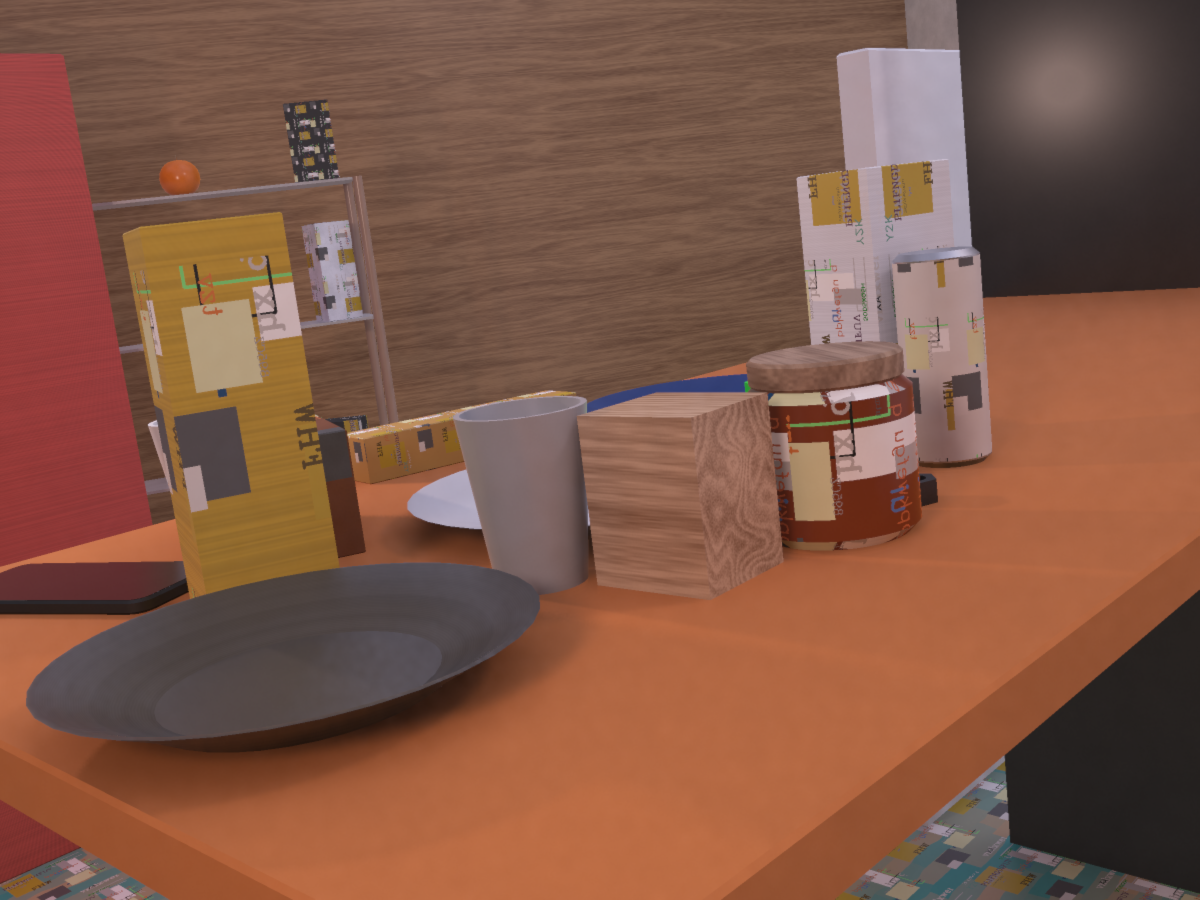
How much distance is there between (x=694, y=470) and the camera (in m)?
0.567

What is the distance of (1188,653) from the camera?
67.66 inches

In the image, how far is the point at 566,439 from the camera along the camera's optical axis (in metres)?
0.605

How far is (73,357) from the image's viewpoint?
7.553 ft

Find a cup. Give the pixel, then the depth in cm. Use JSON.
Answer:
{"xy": [529, 487], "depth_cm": 60.2}

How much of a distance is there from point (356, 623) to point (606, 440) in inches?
5.75

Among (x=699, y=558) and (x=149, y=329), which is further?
(x=149, y=329)

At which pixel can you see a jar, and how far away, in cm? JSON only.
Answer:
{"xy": [841, 443], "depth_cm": 61.6}

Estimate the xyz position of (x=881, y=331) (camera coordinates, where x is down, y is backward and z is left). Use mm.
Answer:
(-76, -801, -181)

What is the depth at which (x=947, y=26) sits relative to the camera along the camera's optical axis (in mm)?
3990

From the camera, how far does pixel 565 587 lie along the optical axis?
0.621 meters

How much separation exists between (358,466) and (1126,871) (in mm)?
1446

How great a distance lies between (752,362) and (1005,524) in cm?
15.4

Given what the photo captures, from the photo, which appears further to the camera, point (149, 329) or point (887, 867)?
point (887, 867)

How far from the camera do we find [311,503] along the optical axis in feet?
2.071

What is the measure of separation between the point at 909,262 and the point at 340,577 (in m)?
0.392

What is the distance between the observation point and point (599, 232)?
155.59 inches

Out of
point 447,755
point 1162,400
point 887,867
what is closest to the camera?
point 447,755

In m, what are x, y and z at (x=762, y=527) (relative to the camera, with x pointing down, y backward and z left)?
(0.038, -0.609, -0.079)
